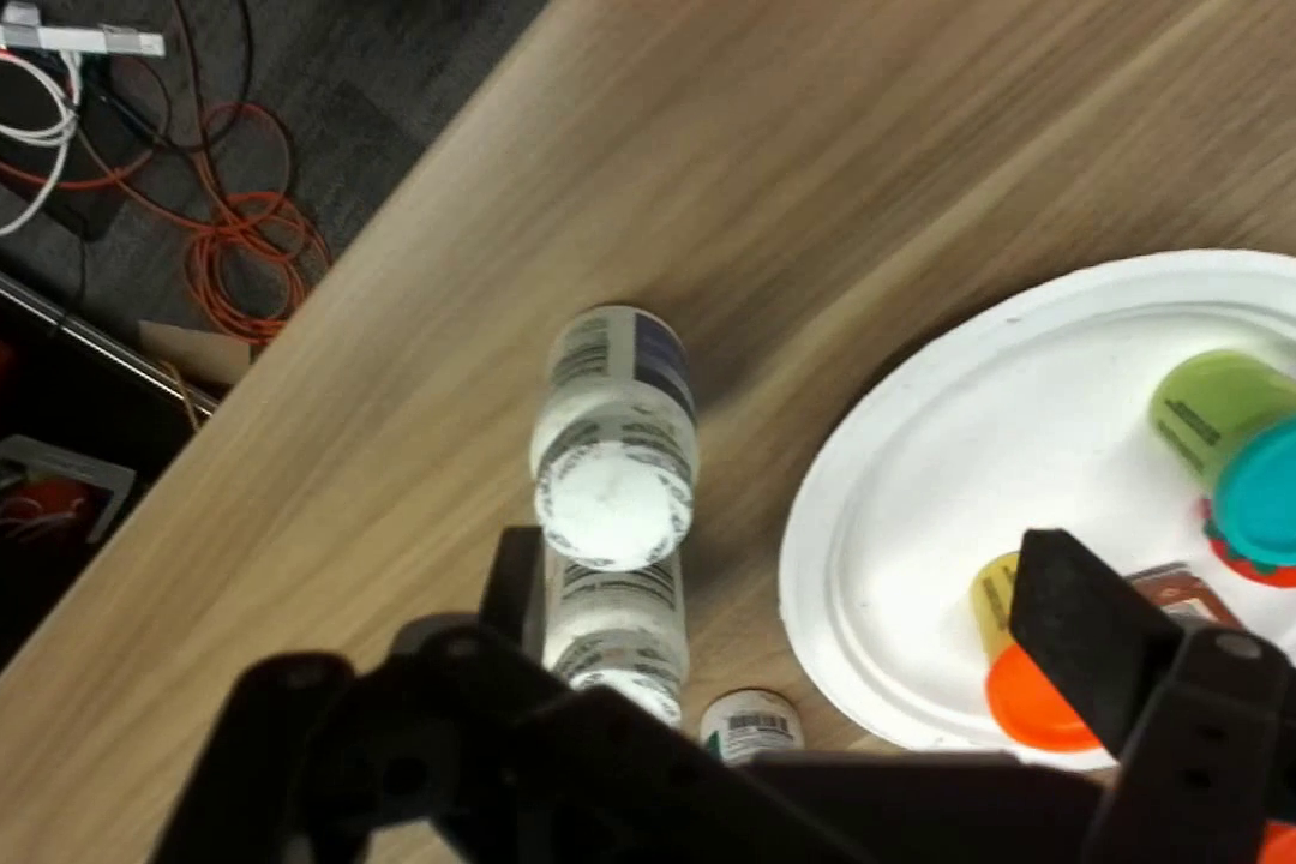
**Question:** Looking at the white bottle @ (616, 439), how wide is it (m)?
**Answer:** Around 0.043 m across.

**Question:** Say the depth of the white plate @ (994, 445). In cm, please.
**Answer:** Maybe 30.0 cm.

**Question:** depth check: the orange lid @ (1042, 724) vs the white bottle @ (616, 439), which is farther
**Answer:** Looks like the orange lid.

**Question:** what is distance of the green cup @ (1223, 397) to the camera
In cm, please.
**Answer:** Looks like 26.3 cm.

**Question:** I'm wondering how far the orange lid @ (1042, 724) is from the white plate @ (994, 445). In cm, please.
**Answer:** Just about 9.6 cm.

